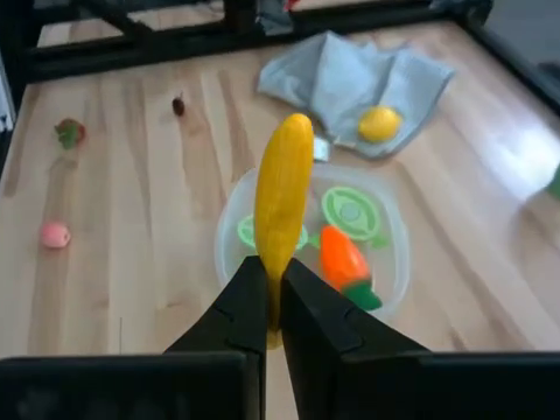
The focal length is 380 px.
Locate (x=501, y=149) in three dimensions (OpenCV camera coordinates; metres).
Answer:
(0.275, -0.075, 0.503)

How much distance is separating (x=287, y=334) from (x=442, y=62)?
64.0 centimetres

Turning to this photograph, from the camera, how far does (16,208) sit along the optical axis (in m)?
0.424

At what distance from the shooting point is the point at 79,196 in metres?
0.438

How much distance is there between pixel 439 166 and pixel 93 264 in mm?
416

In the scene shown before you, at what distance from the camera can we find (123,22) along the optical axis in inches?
21.38

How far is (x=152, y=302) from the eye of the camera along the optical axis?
36.3 centimetres

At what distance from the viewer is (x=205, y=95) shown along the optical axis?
560 millimetres

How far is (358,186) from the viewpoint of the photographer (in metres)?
0.406

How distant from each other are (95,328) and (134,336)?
0.040 meters

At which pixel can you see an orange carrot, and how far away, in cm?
(342,263), 34.8 cm

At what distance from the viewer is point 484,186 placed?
46.6cm

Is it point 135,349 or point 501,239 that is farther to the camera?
point 501,239

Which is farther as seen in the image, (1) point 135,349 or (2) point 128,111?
(2) point 128,111

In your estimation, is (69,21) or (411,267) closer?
(411,267)

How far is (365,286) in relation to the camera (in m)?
0.336

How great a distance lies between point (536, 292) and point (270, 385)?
0.268m

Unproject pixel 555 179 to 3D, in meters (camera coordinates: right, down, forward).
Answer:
(0.305, -0.034, 0.451)
